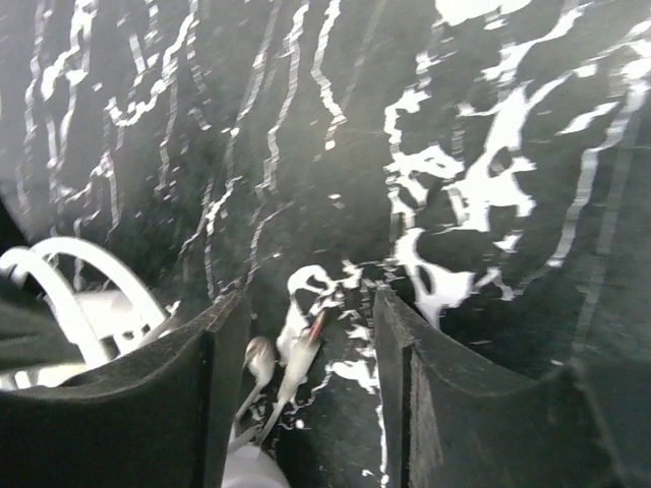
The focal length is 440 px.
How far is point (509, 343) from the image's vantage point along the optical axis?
0.130 meters

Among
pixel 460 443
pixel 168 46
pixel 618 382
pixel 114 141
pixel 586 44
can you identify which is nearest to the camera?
pixel 618 382

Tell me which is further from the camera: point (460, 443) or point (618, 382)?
point (460, 443)

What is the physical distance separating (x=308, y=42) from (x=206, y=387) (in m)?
0.115

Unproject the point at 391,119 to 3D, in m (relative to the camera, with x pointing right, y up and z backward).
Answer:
(0.021, 0.039, -0.138)

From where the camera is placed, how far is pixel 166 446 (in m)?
0.078

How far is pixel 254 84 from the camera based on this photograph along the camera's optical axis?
169 millimetres

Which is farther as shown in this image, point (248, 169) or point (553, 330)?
point (248, 169)

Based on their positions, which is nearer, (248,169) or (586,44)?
(586,44)

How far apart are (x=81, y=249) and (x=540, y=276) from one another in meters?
0.176

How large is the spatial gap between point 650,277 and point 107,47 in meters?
0.246

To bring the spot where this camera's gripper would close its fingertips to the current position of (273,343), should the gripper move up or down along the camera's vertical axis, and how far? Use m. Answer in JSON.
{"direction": "down", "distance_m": 0.024}

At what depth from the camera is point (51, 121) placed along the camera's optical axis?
0.273 meters

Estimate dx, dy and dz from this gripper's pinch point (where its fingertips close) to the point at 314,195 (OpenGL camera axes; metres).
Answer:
(0.001, 0.037, -0.013)

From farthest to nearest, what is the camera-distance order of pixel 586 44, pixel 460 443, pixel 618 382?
pixel 586 44 > pixel 460 443 > pixel 618 382

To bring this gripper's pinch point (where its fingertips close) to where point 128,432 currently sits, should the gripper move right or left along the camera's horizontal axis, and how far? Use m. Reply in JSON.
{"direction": "left", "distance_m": 0.023}

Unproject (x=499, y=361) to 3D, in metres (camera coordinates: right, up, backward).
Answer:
(0.053, -0.036, -0.132)

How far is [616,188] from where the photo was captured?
106mm

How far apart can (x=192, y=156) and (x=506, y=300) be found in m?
0.144

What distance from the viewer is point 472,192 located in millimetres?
127

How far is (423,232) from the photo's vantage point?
13.9 cm

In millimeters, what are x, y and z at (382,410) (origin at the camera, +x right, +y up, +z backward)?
(21, -60, -158)

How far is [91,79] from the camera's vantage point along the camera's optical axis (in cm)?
23.7

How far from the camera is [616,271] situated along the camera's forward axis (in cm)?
10.9

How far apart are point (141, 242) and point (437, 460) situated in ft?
0.682

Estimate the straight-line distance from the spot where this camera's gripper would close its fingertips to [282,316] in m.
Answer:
0.040

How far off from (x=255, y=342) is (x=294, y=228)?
58 millimetres
